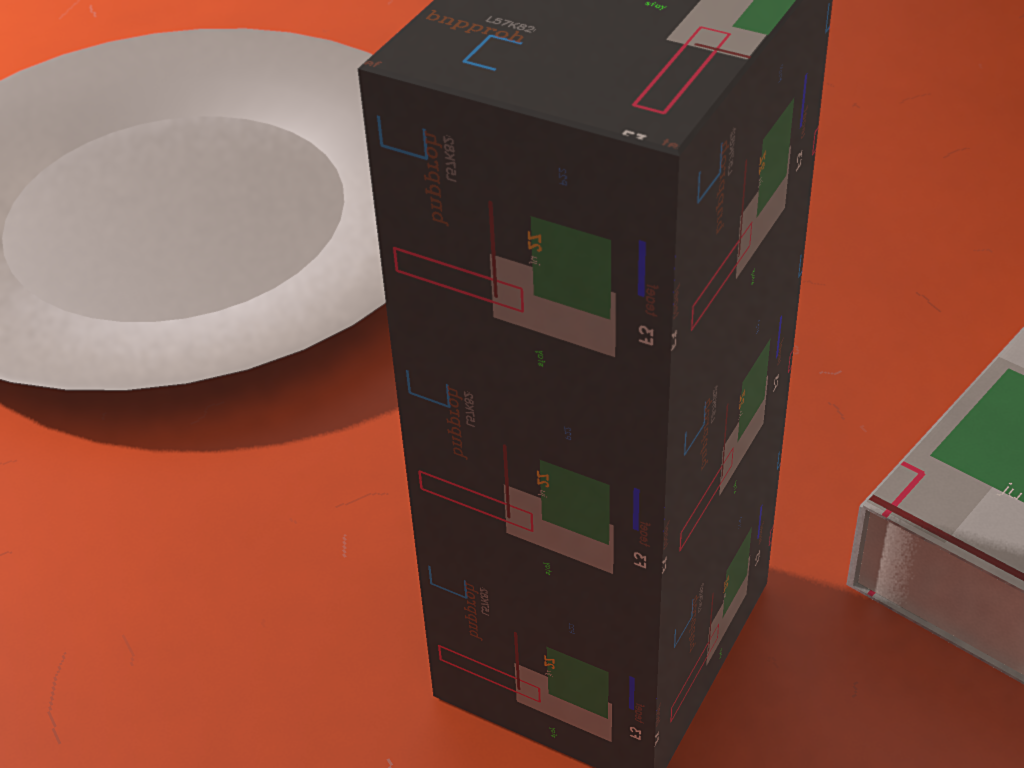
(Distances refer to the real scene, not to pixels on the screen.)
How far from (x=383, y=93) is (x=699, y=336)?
7.9cm

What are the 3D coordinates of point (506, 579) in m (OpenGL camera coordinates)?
(-0.001, -0.047, -0.378)

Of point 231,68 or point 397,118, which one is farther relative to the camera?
point 231,68

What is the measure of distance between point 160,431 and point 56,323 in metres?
0.06

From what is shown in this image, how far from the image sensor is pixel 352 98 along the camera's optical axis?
0.63 m

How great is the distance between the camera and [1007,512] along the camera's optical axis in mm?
427

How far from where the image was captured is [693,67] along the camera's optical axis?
290 mm

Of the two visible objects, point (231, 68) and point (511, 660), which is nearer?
point (511, 660)

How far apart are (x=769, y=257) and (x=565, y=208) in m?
0.07

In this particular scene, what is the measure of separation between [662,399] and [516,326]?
33 millimetres

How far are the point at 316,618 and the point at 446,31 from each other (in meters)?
0.21

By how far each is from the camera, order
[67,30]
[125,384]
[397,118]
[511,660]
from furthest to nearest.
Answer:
1. [67,30]
2. [125,384]
3. [511,660]
4. [397,118]

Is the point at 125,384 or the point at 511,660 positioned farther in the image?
the point at 125,384

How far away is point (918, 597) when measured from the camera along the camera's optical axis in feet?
1.45

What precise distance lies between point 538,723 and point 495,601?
0.150 feet

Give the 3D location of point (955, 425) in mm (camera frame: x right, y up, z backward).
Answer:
(127, -12, -452)

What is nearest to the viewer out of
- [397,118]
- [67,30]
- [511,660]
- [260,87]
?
[397,118]

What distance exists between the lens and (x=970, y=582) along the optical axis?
1.386ft

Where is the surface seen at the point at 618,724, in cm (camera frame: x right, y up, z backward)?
(2.7, -8.5, -39.4)

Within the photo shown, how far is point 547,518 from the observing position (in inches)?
13.98

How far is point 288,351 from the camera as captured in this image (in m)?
0.51

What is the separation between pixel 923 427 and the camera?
0.50 metres

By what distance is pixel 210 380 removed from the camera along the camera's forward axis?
0.53 m
